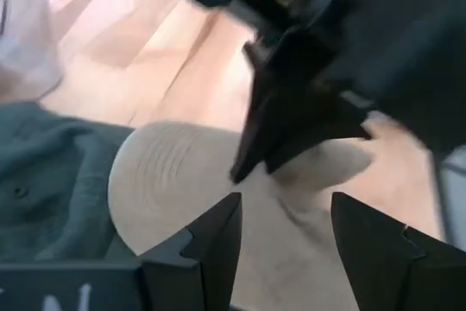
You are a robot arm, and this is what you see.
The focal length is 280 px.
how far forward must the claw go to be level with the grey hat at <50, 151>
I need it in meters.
Estimated 0.081 m.

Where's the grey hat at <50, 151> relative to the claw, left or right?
Left!

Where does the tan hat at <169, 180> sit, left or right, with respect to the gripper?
It's left for the tan hat at <169, 180>.

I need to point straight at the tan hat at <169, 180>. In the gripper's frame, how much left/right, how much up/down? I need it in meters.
Shift 0.072 m to the left and 0.021 m down.

